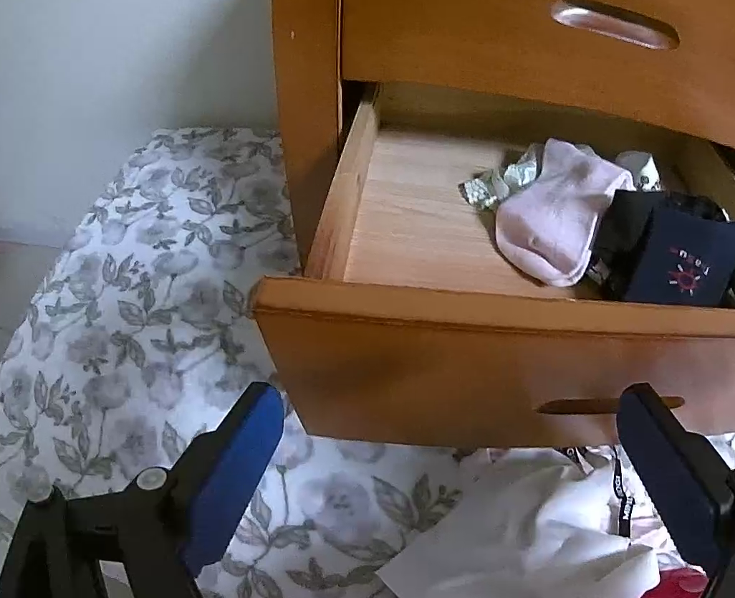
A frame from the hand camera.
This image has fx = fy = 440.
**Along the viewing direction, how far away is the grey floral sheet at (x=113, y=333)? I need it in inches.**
18.7 inches.

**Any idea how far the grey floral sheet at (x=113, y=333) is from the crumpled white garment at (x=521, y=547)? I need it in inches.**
19.0 inches.

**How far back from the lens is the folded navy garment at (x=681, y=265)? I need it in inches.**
9.3 inches.

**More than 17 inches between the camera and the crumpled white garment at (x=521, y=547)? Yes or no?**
No.

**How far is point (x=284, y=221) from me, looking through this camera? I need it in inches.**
22.8 inches.

